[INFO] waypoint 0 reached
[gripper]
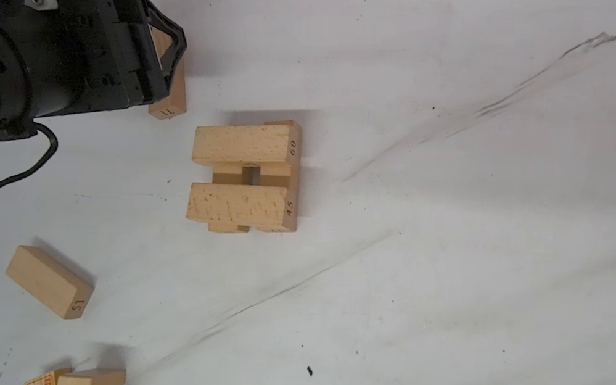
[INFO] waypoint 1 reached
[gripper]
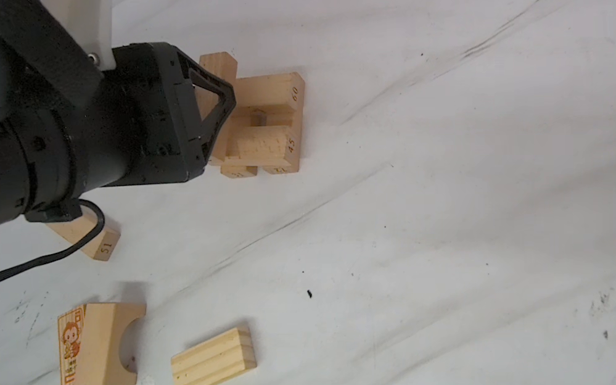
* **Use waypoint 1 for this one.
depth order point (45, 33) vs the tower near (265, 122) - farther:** the tower near (265, 122)
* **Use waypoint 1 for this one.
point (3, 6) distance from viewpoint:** 12.1 cm
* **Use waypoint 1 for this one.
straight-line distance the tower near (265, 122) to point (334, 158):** 6.4 cm
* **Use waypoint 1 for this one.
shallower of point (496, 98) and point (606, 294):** point (606, 294)
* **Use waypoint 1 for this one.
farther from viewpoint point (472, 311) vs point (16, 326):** point (16, 326)
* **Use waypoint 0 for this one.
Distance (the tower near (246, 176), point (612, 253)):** 25.0 cm
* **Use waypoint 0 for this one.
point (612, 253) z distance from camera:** 21.8 cm
